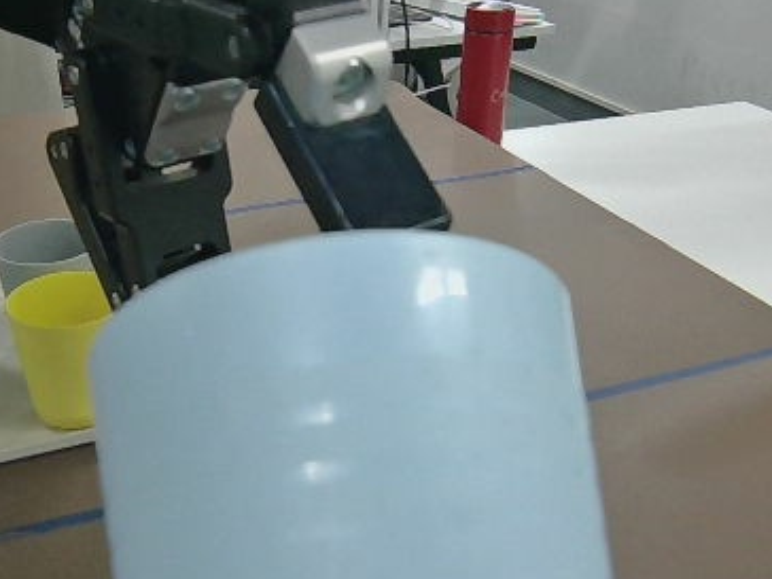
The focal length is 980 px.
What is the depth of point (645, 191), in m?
1.294
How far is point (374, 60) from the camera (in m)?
0.195
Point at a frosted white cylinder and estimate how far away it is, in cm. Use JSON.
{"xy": [357, 522], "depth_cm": 12.4}
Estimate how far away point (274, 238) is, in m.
0.910
